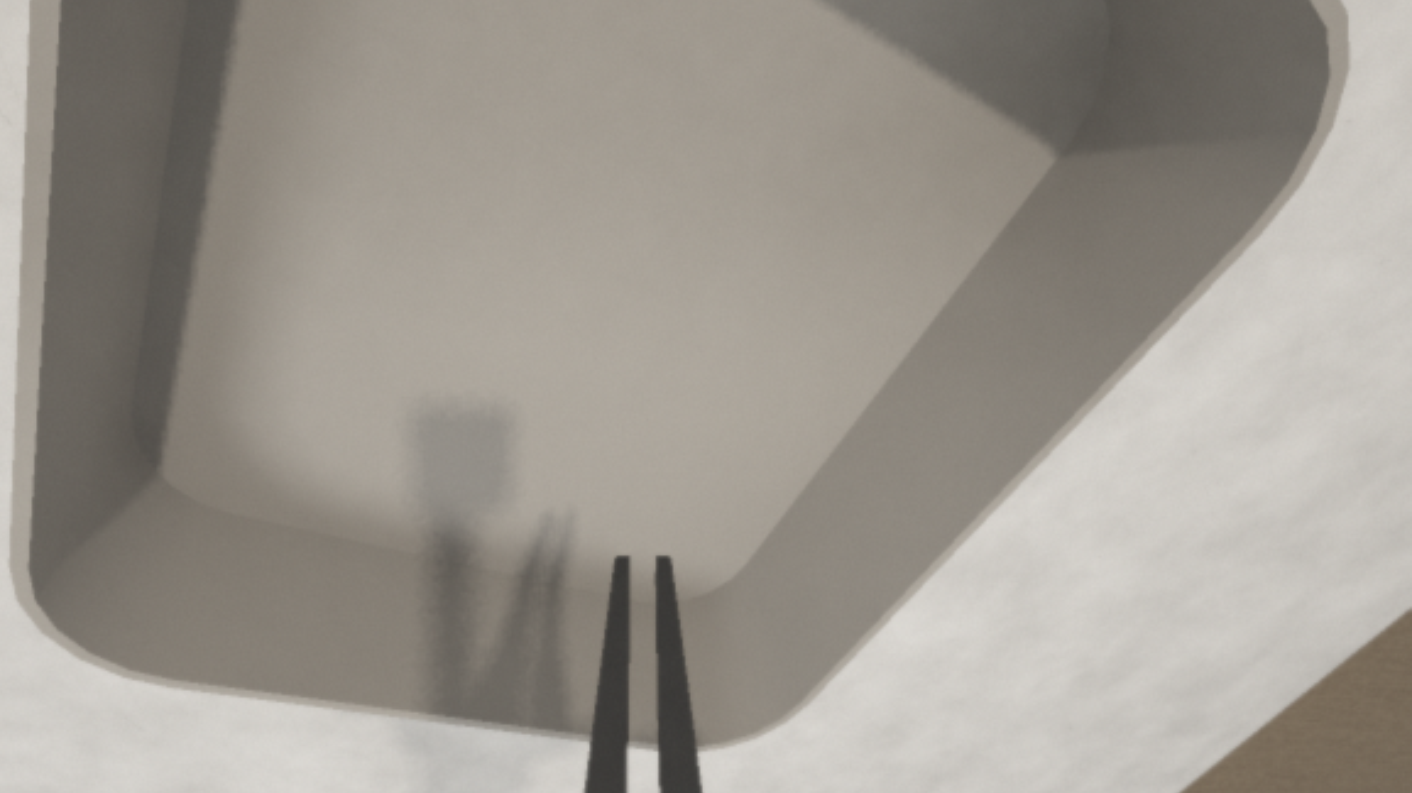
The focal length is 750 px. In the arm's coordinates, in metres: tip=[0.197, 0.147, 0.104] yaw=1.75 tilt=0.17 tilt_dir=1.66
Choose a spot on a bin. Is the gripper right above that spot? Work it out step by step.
Bin: at (605, 255)
Where the gripper would land: (573, 269)
Gap right in the picture ≈ 0.012 m
Gap up in the picture ≈ 0.004 m
Picture right, in the arm's axes = (cos(yaw), sin(yaw)) = (cos(1.75), sin(1.75)) = (-0.178, 0.984)
Picture up, in the arm's axes = (-sin(yaw), cos(yaw)) = (-0.984, -0.178)
Move = gap right · picture right + gap up · picture up = 0.012 · (-0.178, 0.984) + 0.004 · (-0.984, -0.178) = (-0.006, 0.011) m
Goal = tip + move = (0.197, 0.147) + (-0.006, 0.011) = (0.191, 0.158) m
Length of the move = √((-0.006)² + 0.011²) = 0.013 m
Lined up (within 0.02 m)? 0.013 < 0.02, so yes
